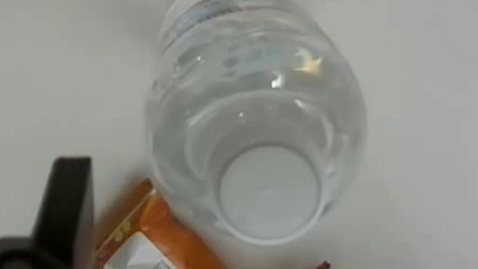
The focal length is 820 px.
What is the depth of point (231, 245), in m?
0.398
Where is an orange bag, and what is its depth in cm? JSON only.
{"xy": [159, 267], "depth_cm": 38.1}
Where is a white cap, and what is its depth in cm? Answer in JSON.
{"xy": [268, 187], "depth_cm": 18.1}
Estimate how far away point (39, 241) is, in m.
0.127
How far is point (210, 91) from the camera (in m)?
0.200
